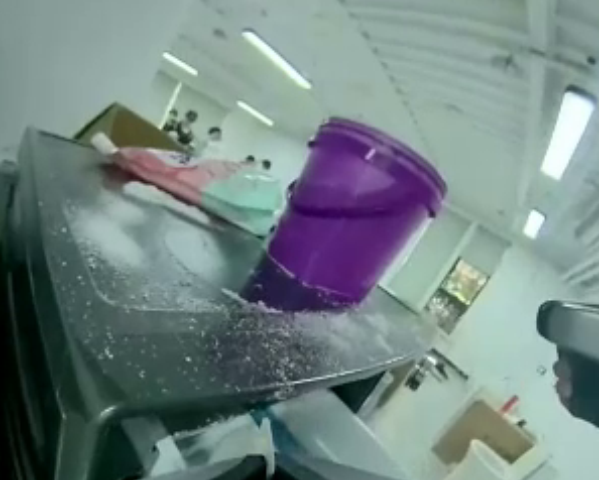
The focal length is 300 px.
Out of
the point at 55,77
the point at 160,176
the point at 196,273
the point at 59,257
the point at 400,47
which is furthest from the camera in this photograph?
the point at 400,47

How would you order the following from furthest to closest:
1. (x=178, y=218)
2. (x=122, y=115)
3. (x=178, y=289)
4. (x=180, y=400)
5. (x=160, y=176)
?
1. (x=122, y=115)
2. (x=160, y=176)
3. (x=178, y=218)
4. (x=178, y=289)
5. (x=180, y=400)

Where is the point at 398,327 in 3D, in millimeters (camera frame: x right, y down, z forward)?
(122, 103, 356)

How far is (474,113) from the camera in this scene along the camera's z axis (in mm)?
2932

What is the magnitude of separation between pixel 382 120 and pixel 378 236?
4673 mm

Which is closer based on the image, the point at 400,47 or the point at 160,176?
the point at 160,176

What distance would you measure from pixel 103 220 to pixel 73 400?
0.484 feet

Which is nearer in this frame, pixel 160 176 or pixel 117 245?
pixel 117 245

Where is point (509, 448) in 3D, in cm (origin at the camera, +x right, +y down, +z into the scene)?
(173.9, 154.0, 185.0)

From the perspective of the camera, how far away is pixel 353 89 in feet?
13.203

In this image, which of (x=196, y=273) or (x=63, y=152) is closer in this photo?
(x=196, y=273)

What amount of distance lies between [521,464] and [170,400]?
8.956ft

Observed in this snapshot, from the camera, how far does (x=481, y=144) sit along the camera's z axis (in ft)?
11.233

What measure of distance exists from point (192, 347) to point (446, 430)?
9.566ft

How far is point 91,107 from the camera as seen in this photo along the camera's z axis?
44.99 inches

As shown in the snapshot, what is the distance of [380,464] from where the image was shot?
0.181 m

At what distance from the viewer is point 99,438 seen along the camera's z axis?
0.222 feet

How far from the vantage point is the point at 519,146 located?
2875mm

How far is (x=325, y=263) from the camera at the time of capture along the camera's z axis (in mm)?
308

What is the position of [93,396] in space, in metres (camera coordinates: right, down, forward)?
(-0.061, 0.045, 0.070)

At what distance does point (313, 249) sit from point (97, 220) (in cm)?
19.7

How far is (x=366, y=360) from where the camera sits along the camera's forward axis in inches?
7.94

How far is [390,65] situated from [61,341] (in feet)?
11.965
